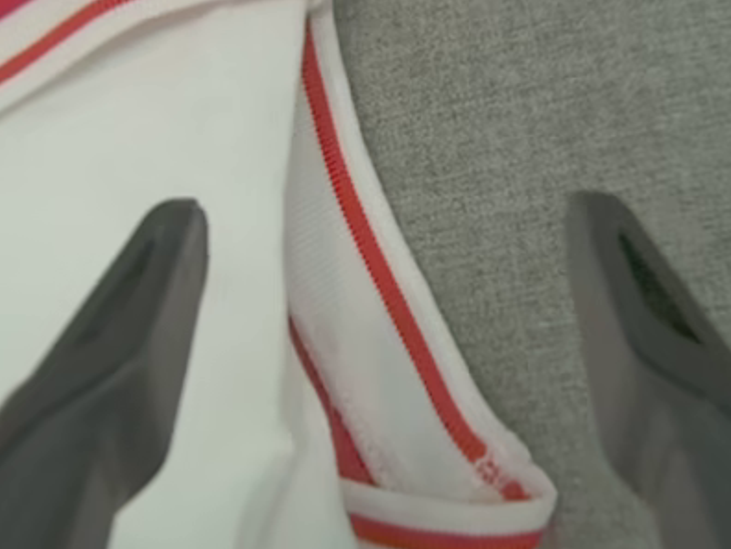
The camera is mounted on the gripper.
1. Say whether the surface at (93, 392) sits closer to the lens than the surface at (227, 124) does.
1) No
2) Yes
2) Yes
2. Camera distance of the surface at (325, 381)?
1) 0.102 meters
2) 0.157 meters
2) 0.157 meters
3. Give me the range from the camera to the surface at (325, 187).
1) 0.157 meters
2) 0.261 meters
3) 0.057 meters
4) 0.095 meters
1) 0.157 meters
